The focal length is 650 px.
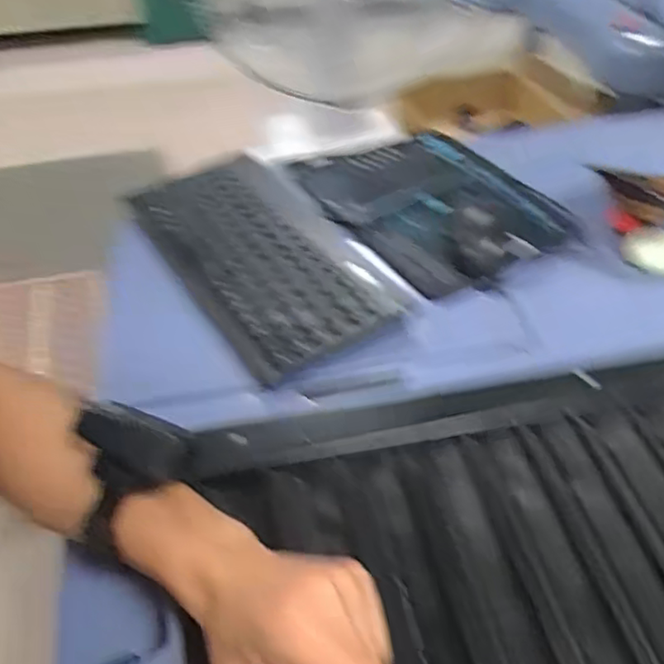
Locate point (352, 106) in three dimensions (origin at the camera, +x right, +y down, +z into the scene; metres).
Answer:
(0.034, -0.385, 1.111)

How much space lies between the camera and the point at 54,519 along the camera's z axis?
39.4 cm

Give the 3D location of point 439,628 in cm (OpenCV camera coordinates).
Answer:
(6.7, 18.6, 40.8)

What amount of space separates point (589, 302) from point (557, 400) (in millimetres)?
118

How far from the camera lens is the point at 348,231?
63.6cm

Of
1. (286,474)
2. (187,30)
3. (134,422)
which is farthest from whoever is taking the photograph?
(187,30)

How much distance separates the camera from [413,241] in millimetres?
647

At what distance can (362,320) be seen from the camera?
532 mm

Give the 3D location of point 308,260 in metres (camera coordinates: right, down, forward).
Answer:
(-0.021, -0.063, 0.577)

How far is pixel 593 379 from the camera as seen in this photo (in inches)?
20.59

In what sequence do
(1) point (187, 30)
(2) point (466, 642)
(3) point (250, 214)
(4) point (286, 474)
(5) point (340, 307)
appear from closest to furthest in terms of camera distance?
1. (2) point (466, 642)
2. (4) point (286, 474)
3. (5) point (340, 307)
4. (3) point (250, 214)
5. (1) point (187, 30)

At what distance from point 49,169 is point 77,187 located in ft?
0.189

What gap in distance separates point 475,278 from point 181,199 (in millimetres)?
300

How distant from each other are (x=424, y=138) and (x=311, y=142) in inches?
19.39

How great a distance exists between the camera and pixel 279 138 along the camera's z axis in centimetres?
128.3

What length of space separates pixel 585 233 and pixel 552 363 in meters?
0.230

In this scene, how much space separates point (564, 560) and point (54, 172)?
0.994m

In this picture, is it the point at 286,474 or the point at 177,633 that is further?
the point at 286,474

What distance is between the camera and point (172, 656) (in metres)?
0.376

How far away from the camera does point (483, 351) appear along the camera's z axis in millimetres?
540

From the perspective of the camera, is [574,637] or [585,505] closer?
[574,637]

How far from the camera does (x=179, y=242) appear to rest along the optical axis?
61.3 cm

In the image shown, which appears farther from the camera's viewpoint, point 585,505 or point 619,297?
point 619,297
